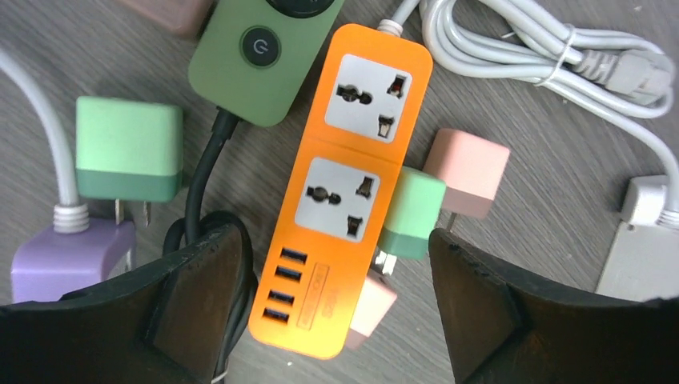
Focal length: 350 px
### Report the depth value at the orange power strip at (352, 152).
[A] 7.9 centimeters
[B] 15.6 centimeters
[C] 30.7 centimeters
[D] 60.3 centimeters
B

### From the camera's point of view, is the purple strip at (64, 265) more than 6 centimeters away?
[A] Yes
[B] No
A

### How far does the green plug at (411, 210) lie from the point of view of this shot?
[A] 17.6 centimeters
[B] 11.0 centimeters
A

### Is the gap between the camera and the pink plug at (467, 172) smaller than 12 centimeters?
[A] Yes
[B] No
B

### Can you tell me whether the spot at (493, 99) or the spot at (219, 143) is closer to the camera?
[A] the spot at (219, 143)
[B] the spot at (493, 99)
A

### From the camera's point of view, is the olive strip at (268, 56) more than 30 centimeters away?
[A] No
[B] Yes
A

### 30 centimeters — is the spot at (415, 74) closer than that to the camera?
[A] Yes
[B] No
A

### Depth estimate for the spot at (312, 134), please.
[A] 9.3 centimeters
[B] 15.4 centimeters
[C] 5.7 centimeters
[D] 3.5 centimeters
B

